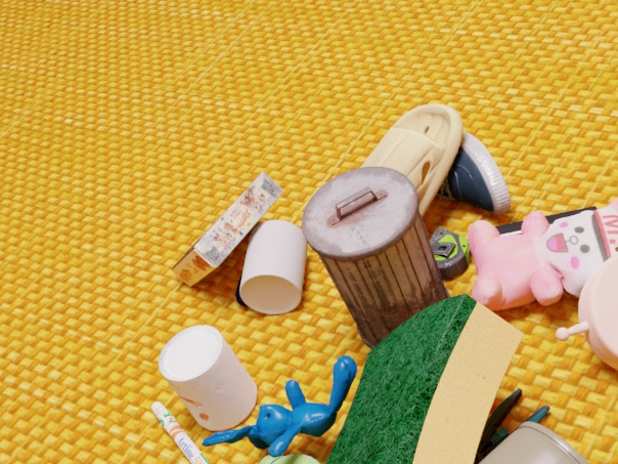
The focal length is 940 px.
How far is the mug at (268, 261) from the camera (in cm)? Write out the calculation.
Edges: (272, 219), (272, 314)
Actual size: about 12.5 cm
Size in pixels = 314 - 219 = 95 px
Distance = focal length * actual size / size in pixels = 940 * 12.5 / 95 = 123.7 cm
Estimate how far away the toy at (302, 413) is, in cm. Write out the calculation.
Edges: (213, 445), (342, 356)
Actual size: about 17.1 cm
Size in pixels = sqrt((342 - 213)^2 + (445 - 356)^2) = 157 px
Distance = focal length * actual size / size in pixels = 940 * 17.1 / 157 = 102.4 cm
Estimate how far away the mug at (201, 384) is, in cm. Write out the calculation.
Edges: (176, 333), (241, 423)
Actual size: about 13.0 cm
Size in pixels = sqrt((241 - 176)^2 + (423 - 333)^2) = 111 px
Distance = focal length * actual size / size in pixels = 940 * 13.0 / 111 = 110.1 cm
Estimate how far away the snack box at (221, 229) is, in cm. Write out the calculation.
Edges: (275, 181), (182, 281)
Actual size: about 18.4 cm
Size in pixels = sqrt((275 - 182)^2 + (281 - 181)^2) = 137 px
Distance = focal length * actual size / size in pixels = 940 * 18.4 / 137 = 126.2 cm
